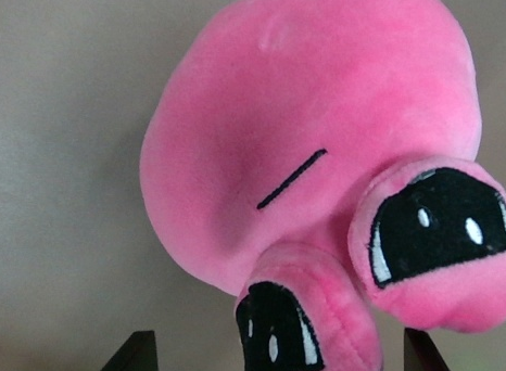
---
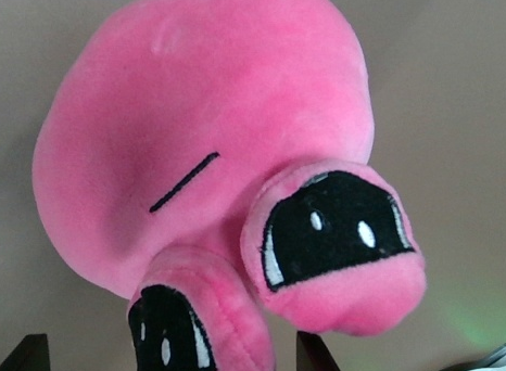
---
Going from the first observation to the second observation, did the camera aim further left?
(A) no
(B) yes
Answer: A
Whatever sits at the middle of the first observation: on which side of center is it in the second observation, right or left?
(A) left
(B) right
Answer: A
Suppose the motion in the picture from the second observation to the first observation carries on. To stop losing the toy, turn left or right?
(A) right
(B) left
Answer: A
